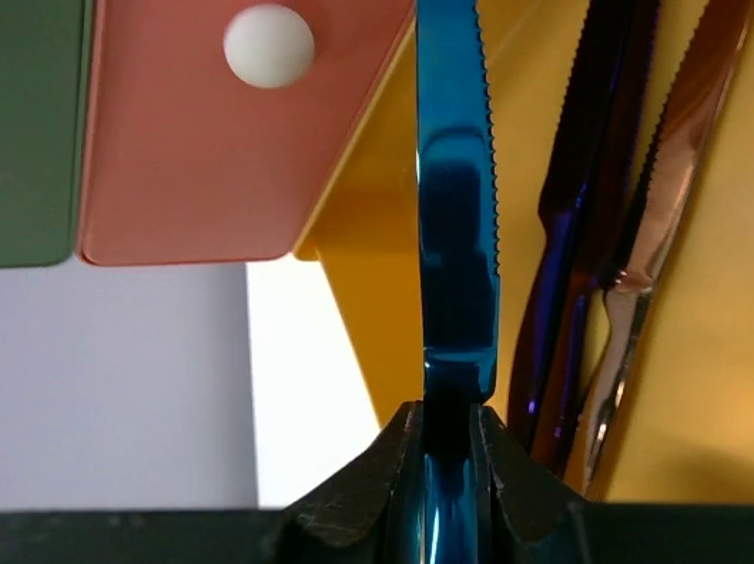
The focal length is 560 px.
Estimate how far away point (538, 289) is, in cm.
21.8
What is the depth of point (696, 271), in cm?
17.5
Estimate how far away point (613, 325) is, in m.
0.196
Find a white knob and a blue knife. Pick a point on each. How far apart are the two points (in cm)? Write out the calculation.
White knob: pixel (270, 44), depth ≈ 13.4 cm
Blue knife: pixel (455, 214), depth ≈ 13.5 cm
Gap in the image plane ≈ 6.1 cm
Depth gap = 13.5 - 13.4 = 0.1 cm
Total distance = √(gap in the image plane² + depth gap²) = √(6.1² + 0.1²) = 6.1 cm
